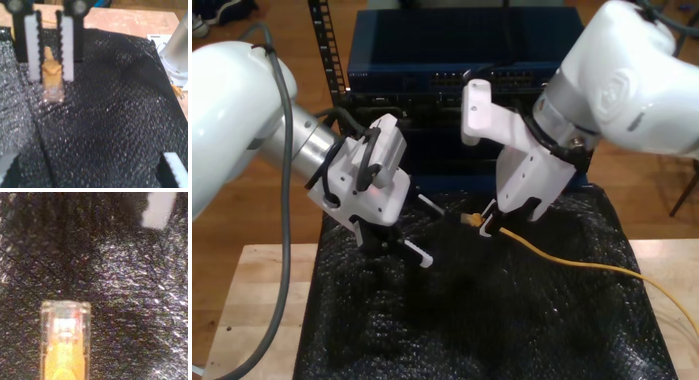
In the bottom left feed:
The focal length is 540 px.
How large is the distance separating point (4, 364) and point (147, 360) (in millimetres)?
92

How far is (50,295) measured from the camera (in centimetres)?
34.9

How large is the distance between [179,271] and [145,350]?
0.055 meters

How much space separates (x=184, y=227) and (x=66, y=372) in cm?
24.0

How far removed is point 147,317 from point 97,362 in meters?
0.044

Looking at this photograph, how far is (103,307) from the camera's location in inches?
13.75

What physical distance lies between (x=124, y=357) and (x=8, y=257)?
0.327 feet

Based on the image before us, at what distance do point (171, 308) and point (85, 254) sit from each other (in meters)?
0.065

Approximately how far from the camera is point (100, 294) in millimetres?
349

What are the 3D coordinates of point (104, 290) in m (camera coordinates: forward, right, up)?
(0.350, 0.007, -0.003)

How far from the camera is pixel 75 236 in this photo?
35.1cm

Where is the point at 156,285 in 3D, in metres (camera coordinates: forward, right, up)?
(0.350, 0.040, 0.000)

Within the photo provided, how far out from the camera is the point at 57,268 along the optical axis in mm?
350

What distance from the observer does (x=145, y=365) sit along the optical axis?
34.8 centimetres

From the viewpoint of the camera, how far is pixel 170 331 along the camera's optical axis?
0.349 meters

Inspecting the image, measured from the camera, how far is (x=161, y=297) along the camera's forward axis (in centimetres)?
34.9

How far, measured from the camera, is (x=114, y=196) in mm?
352

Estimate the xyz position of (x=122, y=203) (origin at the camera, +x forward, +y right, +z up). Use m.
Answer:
(0.352, 0.018, 0.053)
